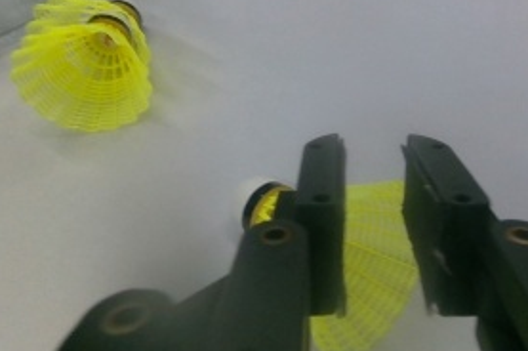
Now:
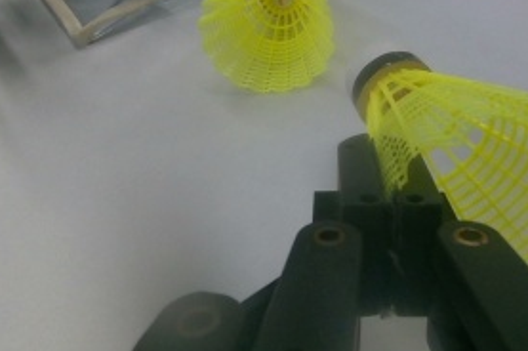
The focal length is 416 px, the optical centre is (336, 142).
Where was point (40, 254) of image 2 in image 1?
out of view
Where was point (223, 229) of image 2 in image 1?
[49, 268]
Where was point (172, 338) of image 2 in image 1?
on the gripper
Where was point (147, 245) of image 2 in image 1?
out of view
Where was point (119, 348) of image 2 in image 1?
out of view
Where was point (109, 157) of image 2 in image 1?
out of view
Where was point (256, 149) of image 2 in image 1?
[84, 188]
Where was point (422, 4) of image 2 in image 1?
[246, 36]
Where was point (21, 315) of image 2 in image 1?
out of view
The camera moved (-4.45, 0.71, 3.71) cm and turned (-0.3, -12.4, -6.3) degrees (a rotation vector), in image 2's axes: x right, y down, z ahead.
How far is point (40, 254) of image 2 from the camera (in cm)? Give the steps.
Same point in image 1: out of view, so can't triangulate
Depth by eye ≈ 17.5 cm
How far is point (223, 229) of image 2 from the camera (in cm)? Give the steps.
Same point in image 1: (49, 268)
Lens distortion: small
Corrected for the turn = (49, 268) rotated by (0.3, 12.4, 6.3) degrees = (156, 228)
Parallax in x = 156 − 223 = -67 px
Pixels from centre = 156 − 336 = -180 px
Depth = (focal length × move right − pixels from centre × move ahead) / parallax = (416 × (-4.45) − (-180) × 3.71) / (-67) = (-1851.2 − (-667.8)) / (-67) = -1183.4 / (-67) = 17.7 cm
